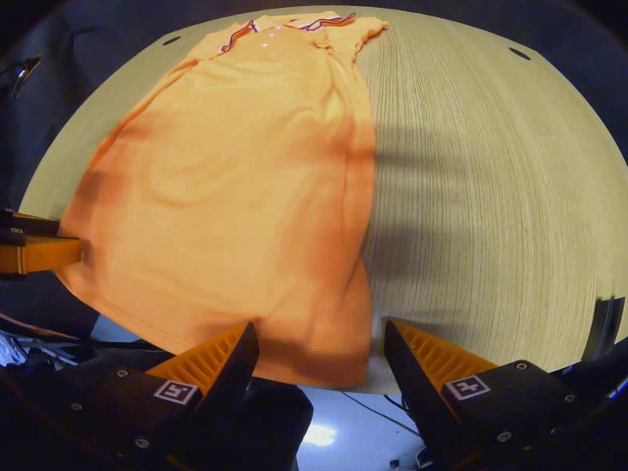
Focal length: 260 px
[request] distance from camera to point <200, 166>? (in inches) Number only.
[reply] 7.2
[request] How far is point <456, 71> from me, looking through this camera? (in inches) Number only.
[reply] 8.3
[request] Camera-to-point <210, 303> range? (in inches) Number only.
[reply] 5.9
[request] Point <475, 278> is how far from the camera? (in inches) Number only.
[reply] 5.5
